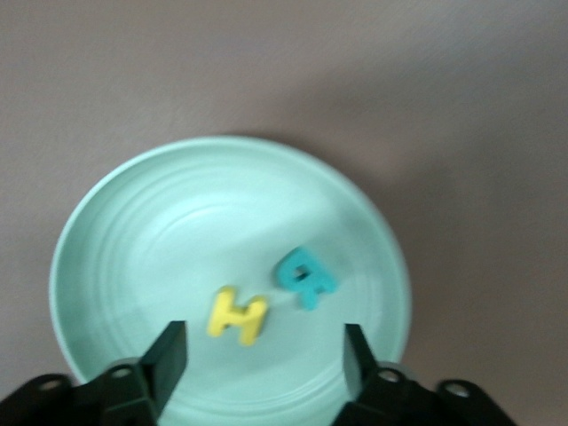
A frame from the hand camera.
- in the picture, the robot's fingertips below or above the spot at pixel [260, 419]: above
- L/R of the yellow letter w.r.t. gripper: left
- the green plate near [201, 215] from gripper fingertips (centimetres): 8.2
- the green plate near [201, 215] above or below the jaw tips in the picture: above
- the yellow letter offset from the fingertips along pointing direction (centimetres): 4.1
